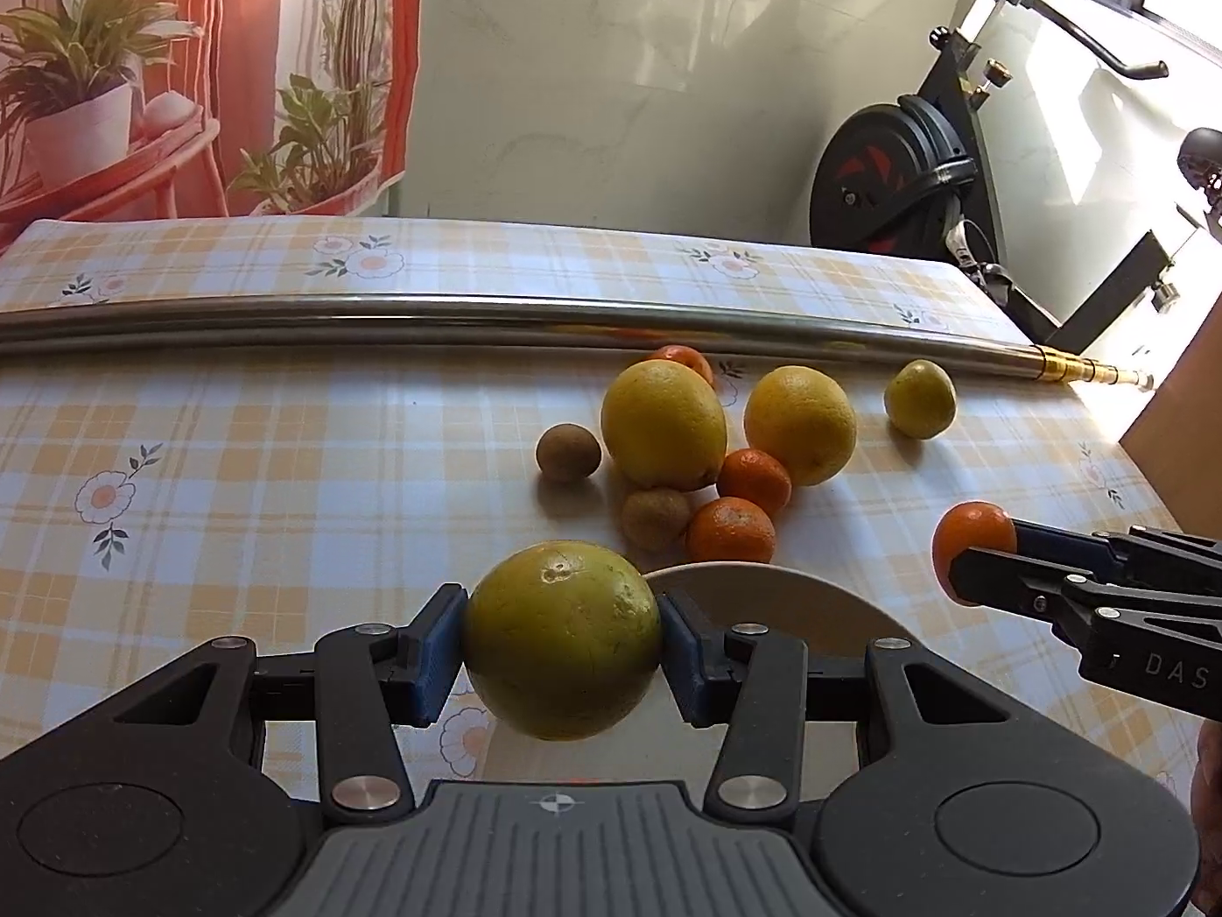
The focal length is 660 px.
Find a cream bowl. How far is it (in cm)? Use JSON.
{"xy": [782, 598], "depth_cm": 24.6}
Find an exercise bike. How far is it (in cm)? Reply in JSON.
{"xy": [922, 178], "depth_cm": 100.9}
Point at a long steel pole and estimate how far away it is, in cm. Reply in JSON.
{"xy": [440, 318], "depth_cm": 33.8}
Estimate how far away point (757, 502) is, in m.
0.283
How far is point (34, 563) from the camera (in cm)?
21.2
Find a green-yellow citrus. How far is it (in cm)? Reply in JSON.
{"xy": [563, 638], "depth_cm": 12.1}
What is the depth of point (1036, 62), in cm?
93.1
